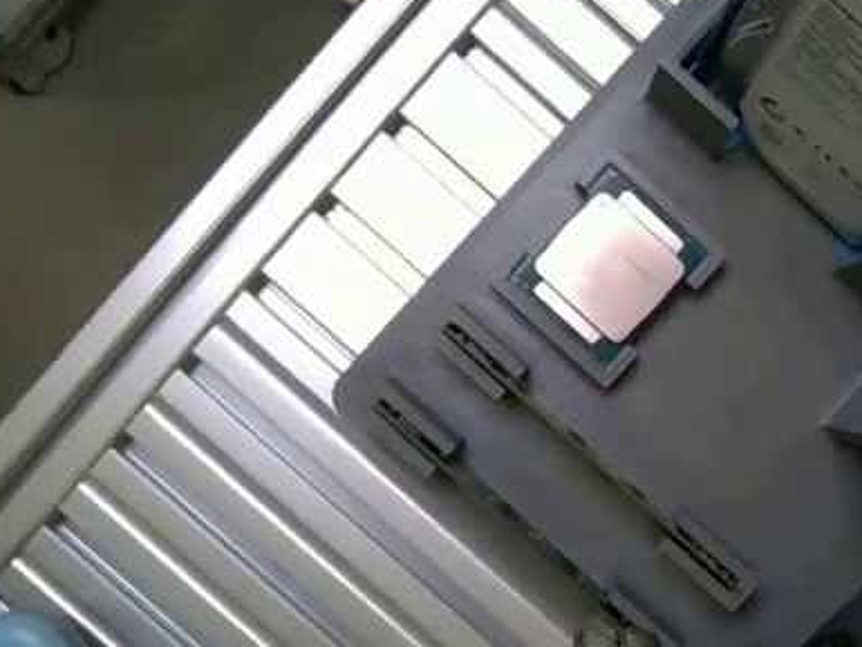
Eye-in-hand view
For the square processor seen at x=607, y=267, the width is four centimetres.
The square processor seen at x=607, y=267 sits thirty-one centimetres from the camera.
